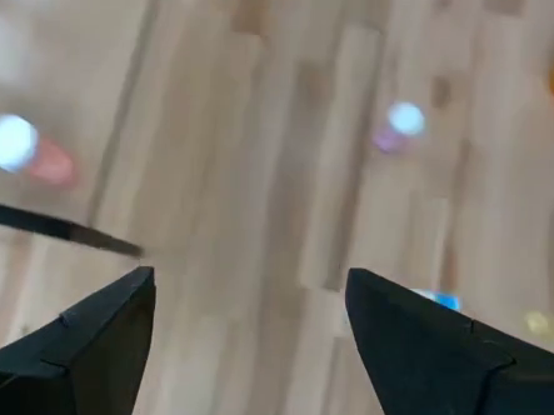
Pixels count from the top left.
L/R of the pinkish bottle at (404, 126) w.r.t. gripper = Right.
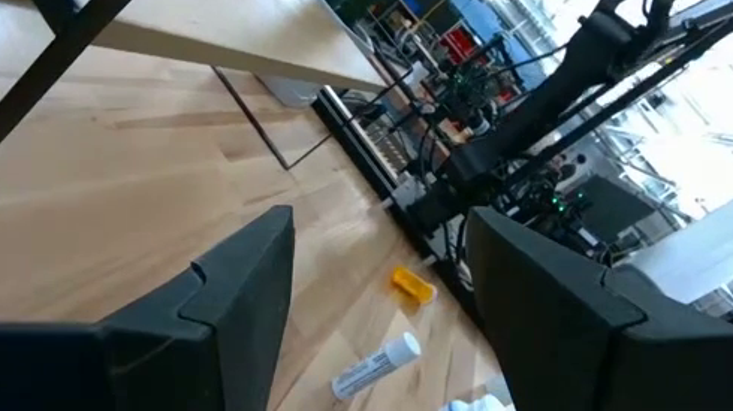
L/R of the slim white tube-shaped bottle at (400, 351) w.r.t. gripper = Right.
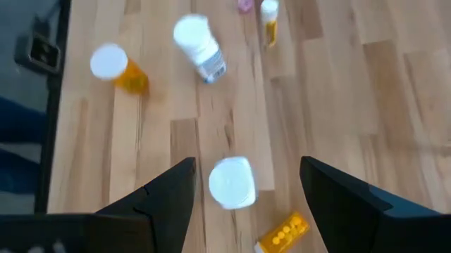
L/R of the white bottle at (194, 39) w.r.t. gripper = Left.
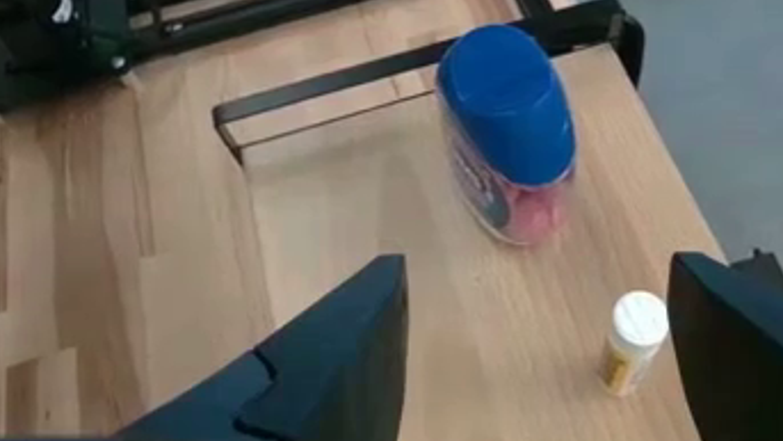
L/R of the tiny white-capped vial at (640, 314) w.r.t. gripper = Right.
